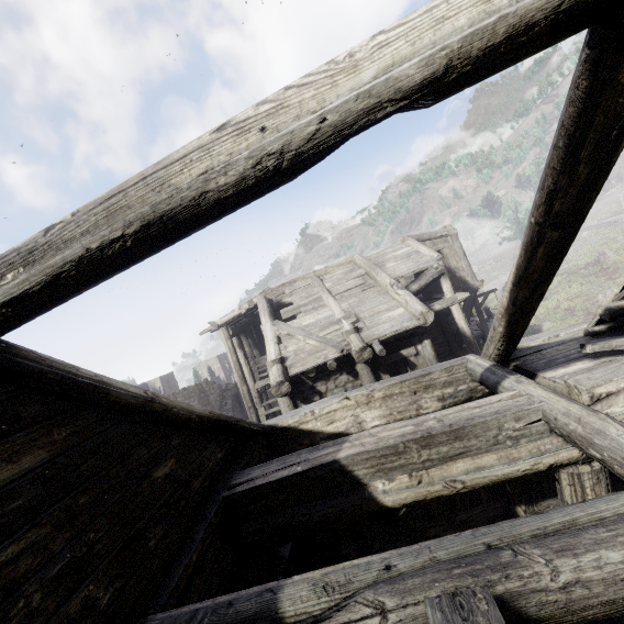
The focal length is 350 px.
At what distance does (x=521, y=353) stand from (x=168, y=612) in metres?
5.98

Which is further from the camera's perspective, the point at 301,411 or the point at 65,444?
the point at 301,411

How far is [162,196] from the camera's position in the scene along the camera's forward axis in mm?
2055

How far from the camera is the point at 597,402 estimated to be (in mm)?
3873

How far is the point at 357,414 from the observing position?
660 centimetres

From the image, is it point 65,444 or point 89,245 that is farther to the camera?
point 65,444

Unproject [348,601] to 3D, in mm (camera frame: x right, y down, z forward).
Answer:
(240, 1878, 2231)

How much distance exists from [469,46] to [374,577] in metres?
3.20

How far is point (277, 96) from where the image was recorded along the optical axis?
6.36 ft

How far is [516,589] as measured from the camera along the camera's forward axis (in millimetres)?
1961

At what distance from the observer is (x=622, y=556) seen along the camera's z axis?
190 centimetres

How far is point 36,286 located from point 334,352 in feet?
28.1

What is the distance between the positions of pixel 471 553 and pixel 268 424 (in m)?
5.05

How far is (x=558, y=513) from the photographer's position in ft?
7.49

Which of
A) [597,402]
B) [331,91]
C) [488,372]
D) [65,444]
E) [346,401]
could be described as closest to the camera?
[331,91]

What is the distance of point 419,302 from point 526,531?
29.0 feet

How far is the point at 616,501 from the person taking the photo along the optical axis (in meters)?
2.21

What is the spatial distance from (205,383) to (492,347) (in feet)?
108

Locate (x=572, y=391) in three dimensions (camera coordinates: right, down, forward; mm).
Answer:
(3127, 955, 4083)

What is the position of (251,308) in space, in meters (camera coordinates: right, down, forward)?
(-2.69, -0.16, 15.74)

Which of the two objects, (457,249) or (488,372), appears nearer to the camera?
(488,372)

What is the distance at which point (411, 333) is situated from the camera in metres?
10.9

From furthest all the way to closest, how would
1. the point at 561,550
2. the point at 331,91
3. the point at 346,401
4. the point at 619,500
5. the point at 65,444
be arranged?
the point at 346,401, the point at 65,444, the point at 619,500, the point at 561,550, the point at 331,91
